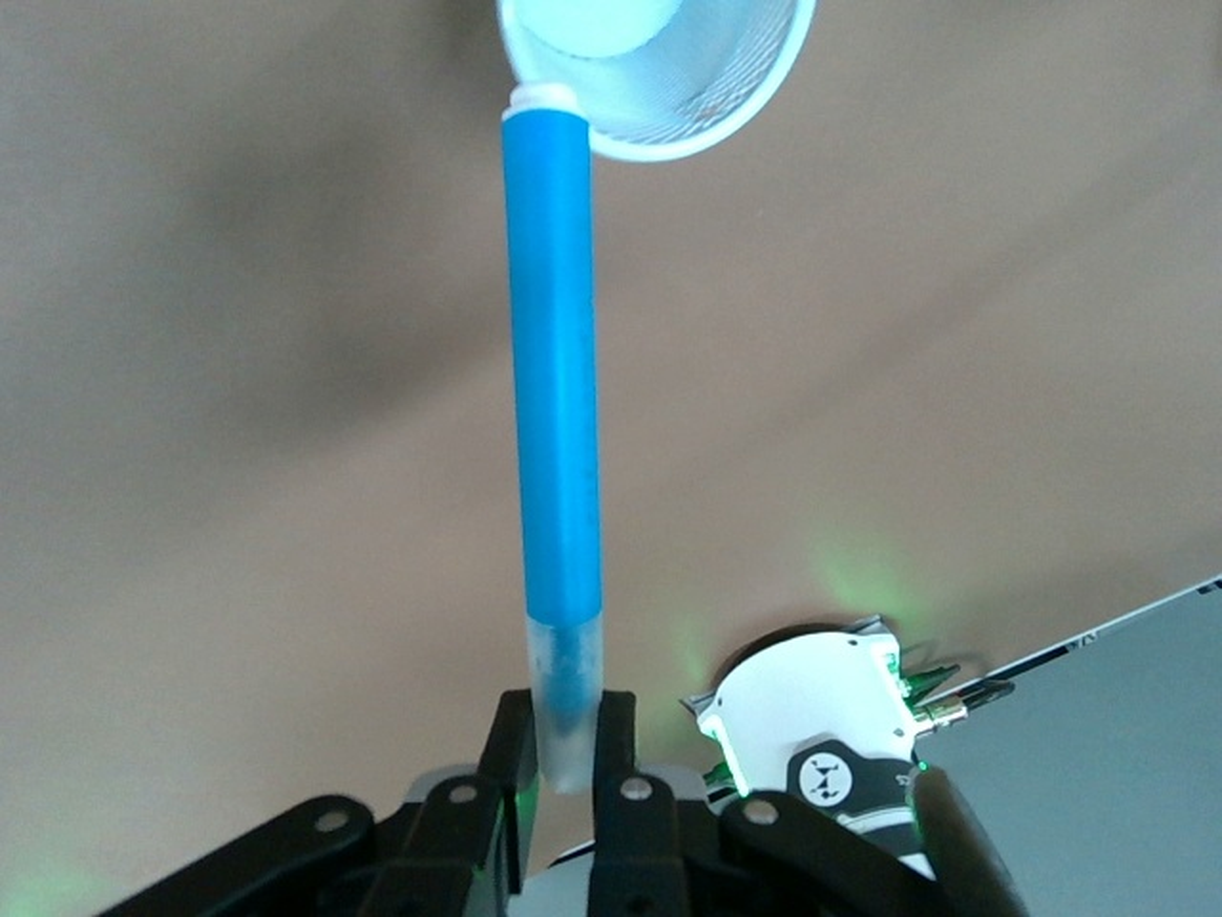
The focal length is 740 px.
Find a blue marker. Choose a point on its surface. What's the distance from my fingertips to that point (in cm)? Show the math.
Where the fingertips would meet: at (567, 730), depth: about 16.4 cm
Blue marker: at (545, 132), depth: about 11.7 cm
Ahead = object depth - fingertip depth = 11.7 - 16.4 = -4.7 cm
Right of the fingertips: about 0.0 cm
Down from the fingertips: about -11.2 cm
Distance = sqrt(ahead^2 + right^2 + down^2) = sqrt((-4.7)^2 + 0.0^2 + (-11.2)^2) = 12.1 cm
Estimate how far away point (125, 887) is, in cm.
69.2
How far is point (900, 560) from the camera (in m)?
0.577
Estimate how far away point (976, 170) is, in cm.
36.3
